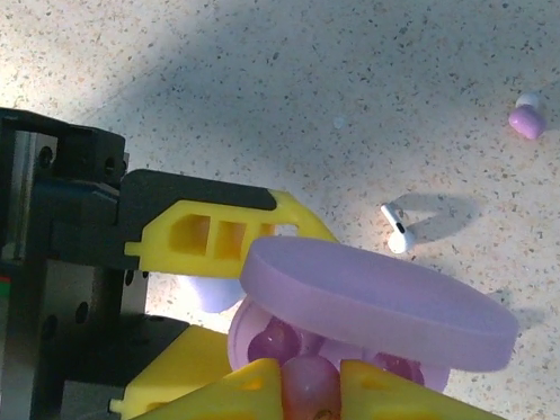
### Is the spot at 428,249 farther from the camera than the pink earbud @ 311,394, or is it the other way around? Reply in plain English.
The spot at 428,249 is more distant.

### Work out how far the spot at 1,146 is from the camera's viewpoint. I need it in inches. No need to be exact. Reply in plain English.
Its depth is about 4 in.

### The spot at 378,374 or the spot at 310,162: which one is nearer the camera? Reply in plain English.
The spot at 378,374 is nearer.

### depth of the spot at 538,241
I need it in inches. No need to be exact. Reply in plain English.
Roughly 10 in.

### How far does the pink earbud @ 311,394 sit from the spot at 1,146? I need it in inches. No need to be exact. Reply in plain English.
The distance is about 4 in.

